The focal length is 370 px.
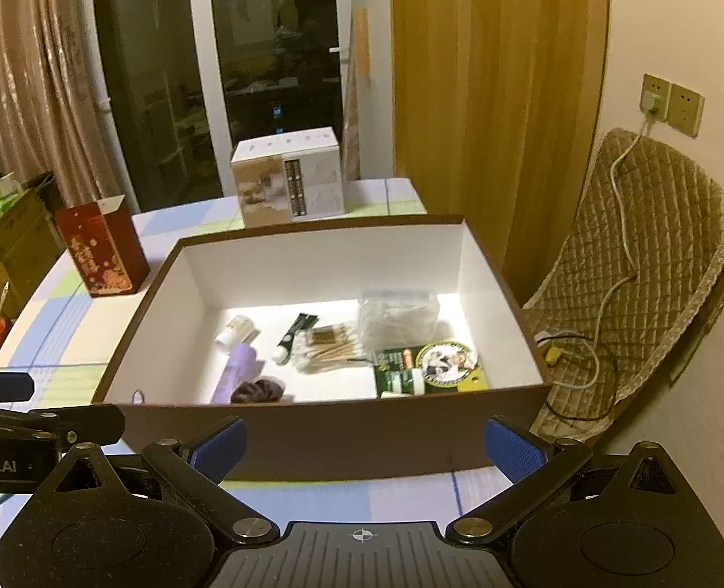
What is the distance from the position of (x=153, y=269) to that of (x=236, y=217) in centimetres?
19.3

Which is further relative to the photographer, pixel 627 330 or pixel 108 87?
pixel 108 87

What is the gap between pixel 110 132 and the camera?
58.63 inches

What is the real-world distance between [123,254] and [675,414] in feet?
3.459

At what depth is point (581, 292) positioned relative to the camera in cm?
77.7

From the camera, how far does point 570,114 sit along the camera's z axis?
0.715 metres

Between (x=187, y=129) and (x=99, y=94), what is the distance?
54.1 cm

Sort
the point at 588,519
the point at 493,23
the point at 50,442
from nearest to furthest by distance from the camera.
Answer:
the point at 588,519 → the point at 50,442 → the point at 493,23

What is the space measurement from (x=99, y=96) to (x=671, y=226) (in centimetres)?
221.6

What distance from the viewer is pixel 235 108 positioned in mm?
1573

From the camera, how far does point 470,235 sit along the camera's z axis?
1.305 ft

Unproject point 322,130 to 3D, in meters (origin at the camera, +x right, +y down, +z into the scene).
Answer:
(-0.073, -0.310, 0.665)

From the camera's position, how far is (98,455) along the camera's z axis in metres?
0.068

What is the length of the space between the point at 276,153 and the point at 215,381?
1.262 ft

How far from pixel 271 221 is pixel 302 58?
49.89 inches

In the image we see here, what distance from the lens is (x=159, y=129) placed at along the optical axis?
64.10 inches

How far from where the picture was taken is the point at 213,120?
5.095 ft

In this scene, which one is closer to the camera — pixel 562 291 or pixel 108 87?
pixel 562 291

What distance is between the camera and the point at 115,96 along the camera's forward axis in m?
1.449

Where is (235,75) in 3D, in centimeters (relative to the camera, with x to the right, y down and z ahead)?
(-57.6, -102.6, 146.8)

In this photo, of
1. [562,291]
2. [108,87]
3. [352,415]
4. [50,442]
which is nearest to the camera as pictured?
[50,442]

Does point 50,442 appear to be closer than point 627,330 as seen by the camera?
Yes

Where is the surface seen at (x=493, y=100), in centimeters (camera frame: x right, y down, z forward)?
(27.6, -41.9, 69.6)
